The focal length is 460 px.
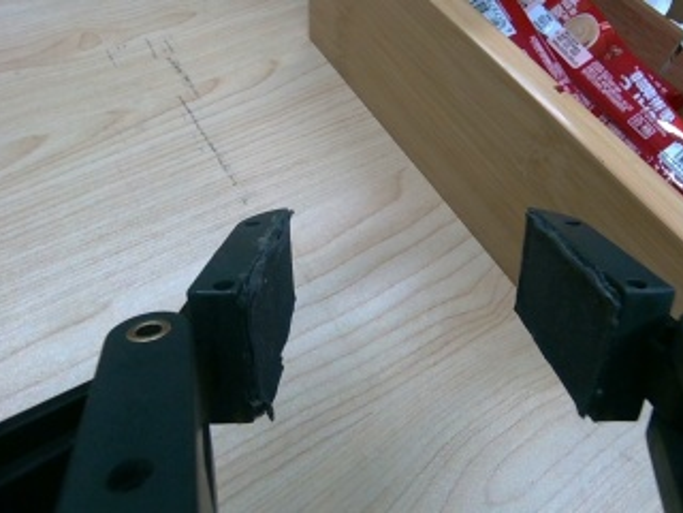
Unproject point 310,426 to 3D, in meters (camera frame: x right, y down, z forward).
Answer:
(-0.010, 0.058, 0.159)

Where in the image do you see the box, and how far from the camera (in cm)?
(519, 150), 15.4 cm

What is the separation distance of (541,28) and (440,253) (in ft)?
0.314

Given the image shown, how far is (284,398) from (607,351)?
11.4 cm

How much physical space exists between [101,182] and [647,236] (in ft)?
0.676

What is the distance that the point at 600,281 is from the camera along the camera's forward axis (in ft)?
0.252

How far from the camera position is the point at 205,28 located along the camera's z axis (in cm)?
26.2

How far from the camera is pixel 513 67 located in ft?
0.479

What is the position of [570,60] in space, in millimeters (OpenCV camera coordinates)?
(87, -74, 168)

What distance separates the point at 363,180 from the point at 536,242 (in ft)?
0.407

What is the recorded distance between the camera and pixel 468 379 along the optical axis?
169 mm

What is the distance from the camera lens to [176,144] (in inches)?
8.58

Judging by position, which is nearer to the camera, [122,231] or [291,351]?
[291,351]

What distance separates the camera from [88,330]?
0.172 meters

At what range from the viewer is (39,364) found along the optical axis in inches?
6.49

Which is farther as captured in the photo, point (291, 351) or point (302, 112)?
point (302, 112)

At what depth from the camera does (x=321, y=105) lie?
0.236 meters

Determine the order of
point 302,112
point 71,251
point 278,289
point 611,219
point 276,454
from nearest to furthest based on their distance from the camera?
point 278,289 → point 611,219 → point 276,454 → point 71,251 → point 302,112
